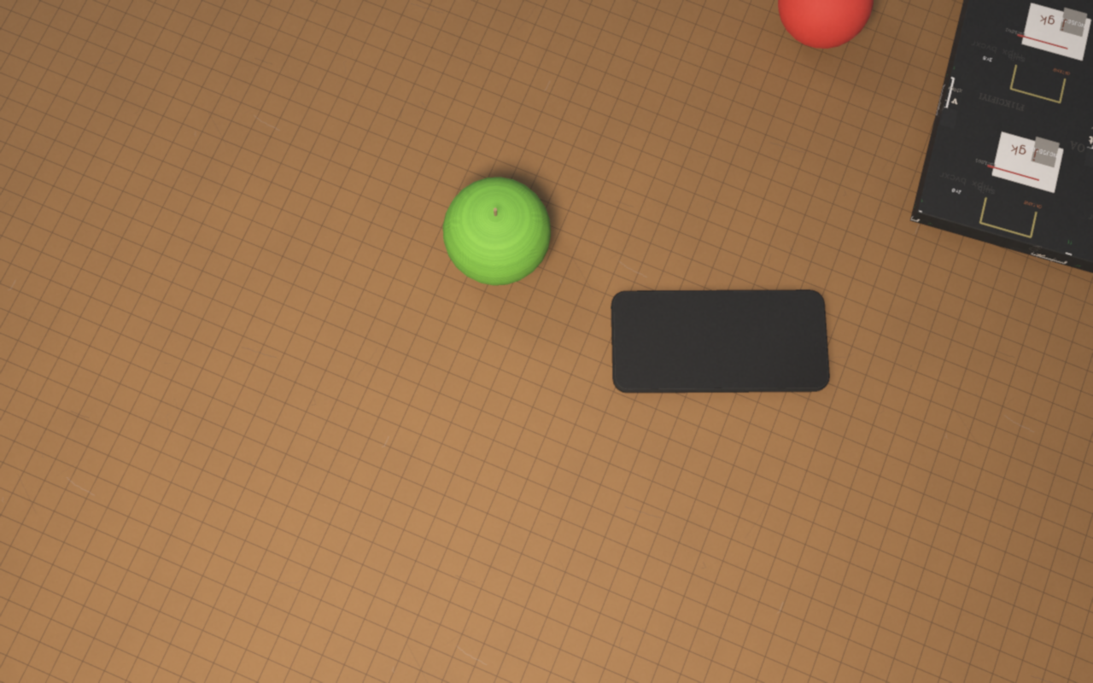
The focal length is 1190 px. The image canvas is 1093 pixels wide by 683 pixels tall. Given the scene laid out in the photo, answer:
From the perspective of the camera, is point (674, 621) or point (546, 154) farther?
point (546, 154)

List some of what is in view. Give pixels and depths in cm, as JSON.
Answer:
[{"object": "phone", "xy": [719, 341], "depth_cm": 87.7}]

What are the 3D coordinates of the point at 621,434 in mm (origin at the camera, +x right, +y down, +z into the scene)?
(54, 68, 868)

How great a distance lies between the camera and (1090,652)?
83.6cm

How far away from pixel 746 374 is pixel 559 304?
5.79 inches

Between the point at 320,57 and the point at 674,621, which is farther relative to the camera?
the point at 320,57

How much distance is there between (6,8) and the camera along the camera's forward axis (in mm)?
942

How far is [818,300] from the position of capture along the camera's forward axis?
0.886 metres

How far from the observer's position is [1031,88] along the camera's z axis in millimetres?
916

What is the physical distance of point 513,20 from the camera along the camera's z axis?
3.103 ft

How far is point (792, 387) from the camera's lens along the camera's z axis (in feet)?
2.853

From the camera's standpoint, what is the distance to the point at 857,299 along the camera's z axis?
0.895 m

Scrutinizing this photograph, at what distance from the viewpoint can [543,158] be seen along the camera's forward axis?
3.013 feet

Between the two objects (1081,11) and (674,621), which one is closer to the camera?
(674,621)

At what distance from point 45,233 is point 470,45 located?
0.354 meters

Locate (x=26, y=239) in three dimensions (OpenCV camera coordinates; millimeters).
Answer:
(-390, -77, 897)

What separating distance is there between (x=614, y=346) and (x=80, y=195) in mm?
420

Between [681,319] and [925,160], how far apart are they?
231 millimetres
